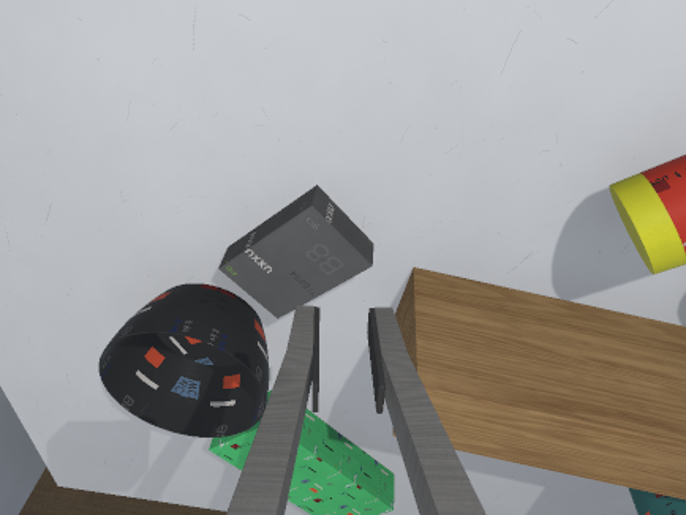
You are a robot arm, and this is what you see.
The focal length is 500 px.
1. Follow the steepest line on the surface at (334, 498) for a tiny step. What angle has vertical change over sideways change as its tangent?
about 0°
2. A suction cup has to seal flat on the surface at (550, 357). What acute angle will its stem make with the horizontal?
about 0°
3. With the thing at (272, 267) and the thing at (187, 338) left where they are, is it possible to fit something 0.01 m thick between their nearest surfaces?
yes
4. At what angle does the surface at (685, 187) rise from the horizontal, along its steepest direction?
about 64°
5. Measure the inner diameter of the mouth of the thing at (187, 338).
about 0.12 m
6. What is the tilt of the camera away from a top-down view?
about 40°
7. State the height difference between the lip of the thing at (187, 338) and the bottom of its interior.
about 0.06 m
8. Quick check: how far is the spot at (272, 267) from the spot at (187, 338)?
about 0.13 m
